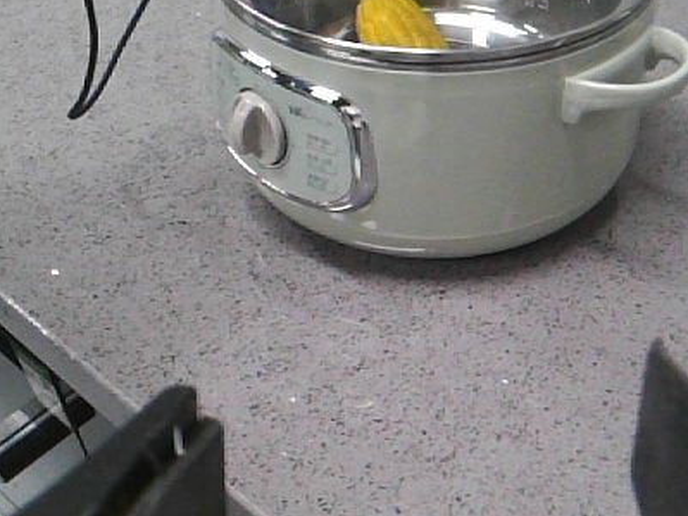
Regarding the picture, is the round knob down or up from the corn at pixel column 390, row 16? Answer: down
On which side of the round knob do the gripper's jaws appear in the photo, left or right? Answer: right
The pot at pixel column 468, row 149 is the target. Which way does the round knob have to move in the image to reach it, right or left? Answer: right
